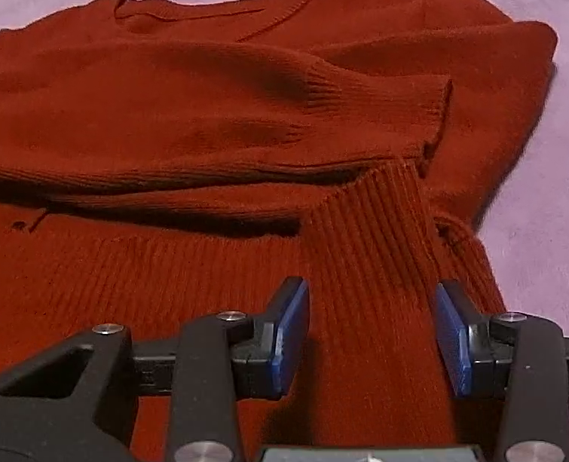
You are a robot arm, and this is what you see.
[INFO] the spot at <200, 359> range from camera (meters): 0.087
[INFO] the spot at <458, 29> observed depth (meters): 0.267
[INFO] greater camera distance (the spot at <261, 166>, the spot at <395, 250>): spot at <261, 166>
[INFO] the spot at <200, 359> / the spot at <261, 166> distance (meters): 0.152
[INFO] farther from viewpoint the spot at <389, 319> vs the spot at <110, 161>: spot at <110, 161>
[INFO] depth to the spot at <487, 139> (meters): 0.229
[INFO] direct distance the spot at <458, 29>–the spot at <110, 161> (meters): 0.189
